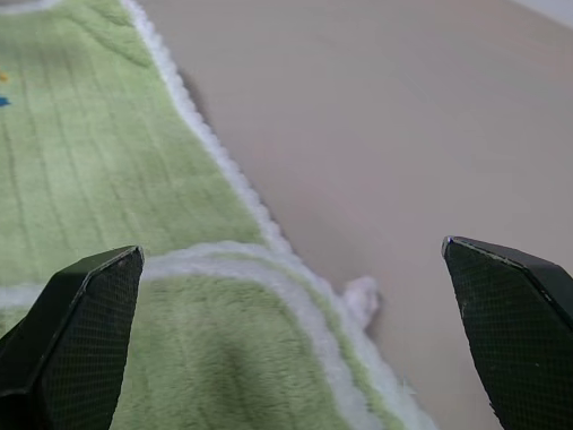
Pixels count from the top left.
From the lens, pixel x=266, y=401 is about 12.8 centimeters away.
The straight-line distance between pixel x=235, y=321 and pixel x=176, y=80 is 17.4 centimeters.
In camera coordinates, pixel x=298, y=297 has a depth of 15.9 centimeters.
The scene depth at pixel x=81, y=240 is 16.6 centimeters.
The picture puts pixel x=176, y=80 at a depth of 26.6 centimeters.
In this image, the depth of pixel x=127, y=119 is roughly 23.0 centimeters.
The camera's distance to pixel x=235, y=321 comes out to 14.5 centimeters.
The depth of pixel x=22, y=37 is 26.6 centimeters.
